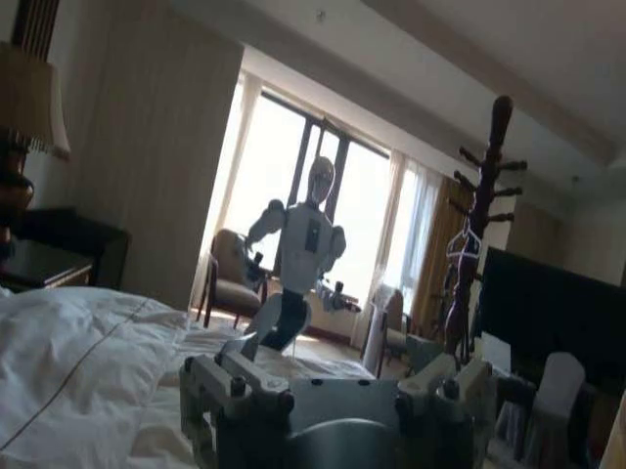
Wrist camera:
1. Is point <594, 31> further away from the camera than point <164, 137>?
No
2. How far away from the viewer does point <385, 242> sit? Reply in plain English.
The camera sees point <385, 242> at a depth of 4.89 m.
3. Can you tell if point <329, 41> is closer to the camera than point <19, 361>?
No
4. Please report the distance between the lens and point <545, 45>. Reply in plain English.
From the viewpoint of this photo, point <545, 45> is 2.46 m away.
